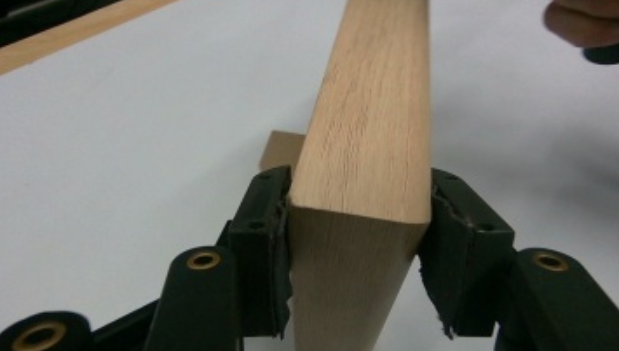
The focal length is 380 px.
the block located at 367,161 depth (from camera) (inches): 3
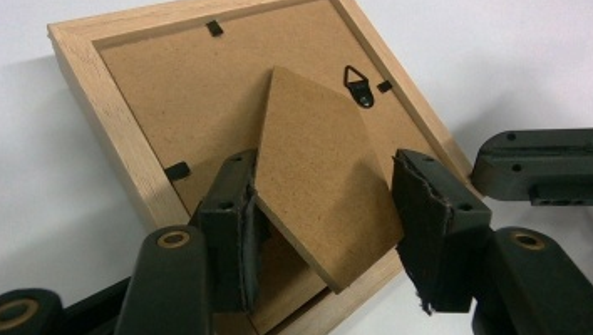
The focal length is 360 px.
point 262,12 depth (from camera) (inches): 6
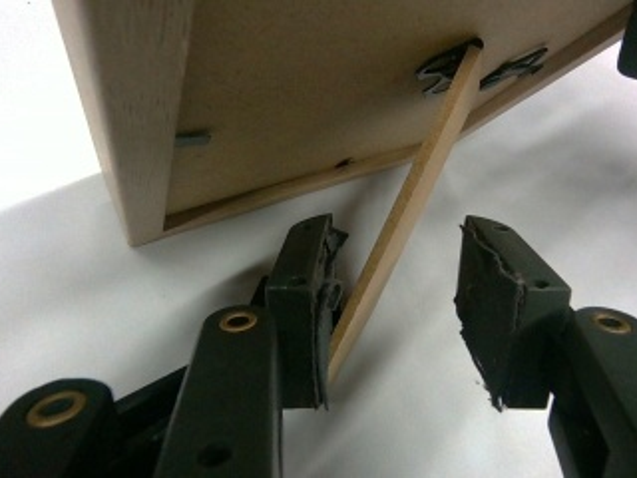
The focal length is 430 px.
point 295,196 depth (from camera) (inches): 6
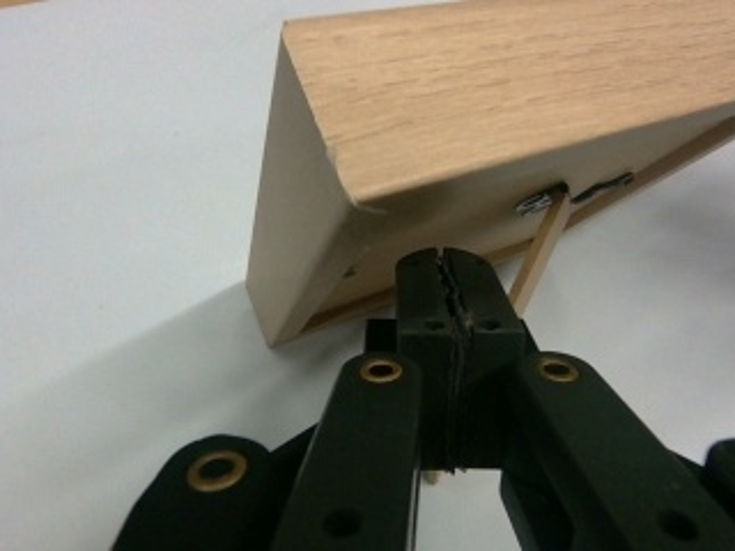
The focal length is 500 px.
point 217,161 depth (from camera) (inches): 9
